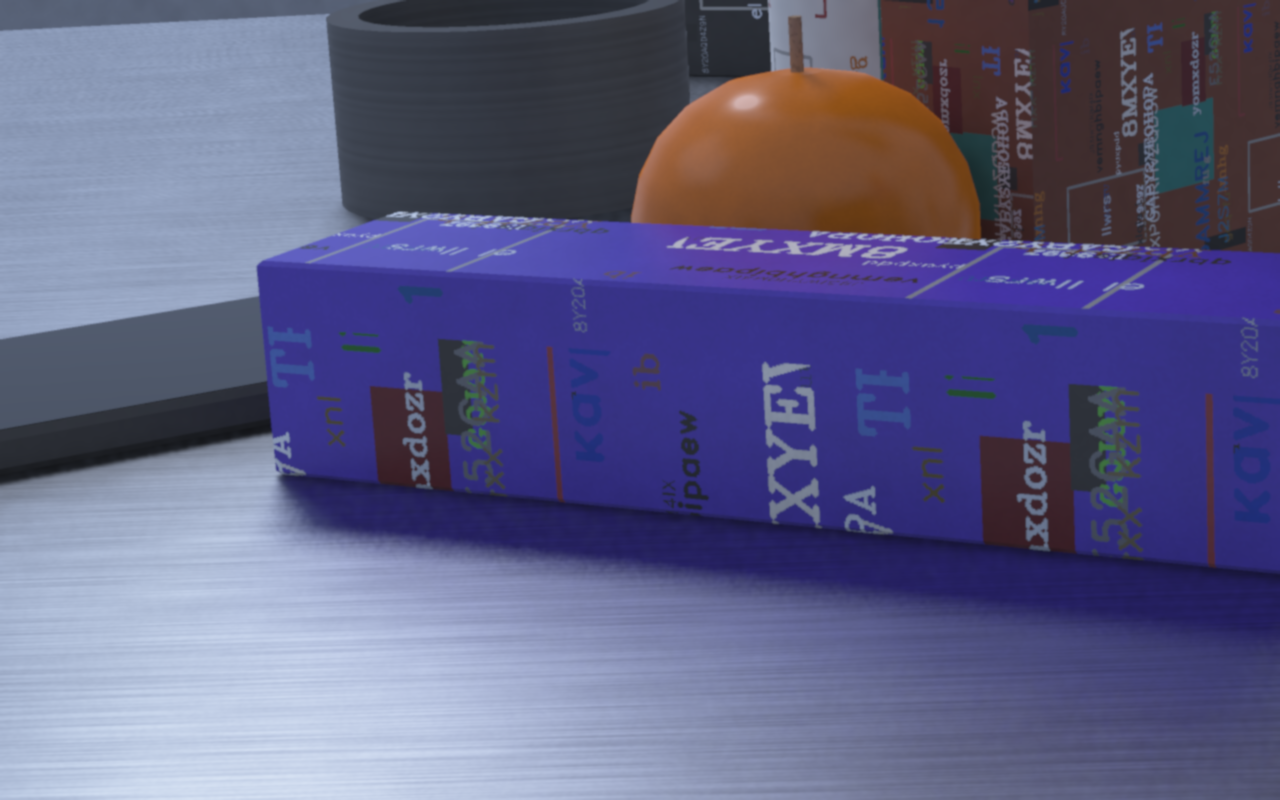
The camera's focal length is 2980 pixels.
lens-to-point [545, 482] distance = 19.6 inches
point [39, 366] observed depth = 22.9 inches
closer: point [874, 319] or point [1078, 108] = Point [874, 319]
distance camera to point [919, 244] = 19.5 inches
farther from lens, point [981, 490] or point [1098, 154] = Point [1098, 154]
